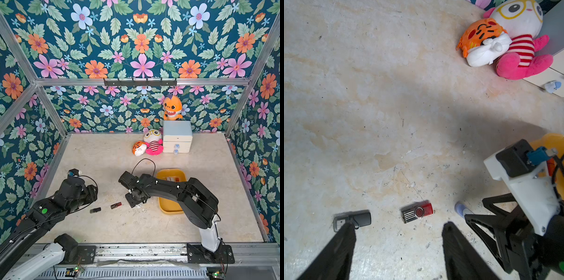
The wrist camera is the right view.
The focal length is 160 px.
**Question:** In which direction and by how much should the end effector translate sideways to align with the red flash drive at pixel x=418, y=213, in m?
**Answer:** 0.026 metres right

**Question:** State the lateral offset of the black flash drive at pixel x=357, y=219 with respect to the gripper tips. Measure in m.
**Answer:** 0.067 metres left

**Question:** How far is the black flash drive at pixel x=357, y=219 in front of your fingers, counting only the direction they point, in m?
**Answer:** 0.098 metres

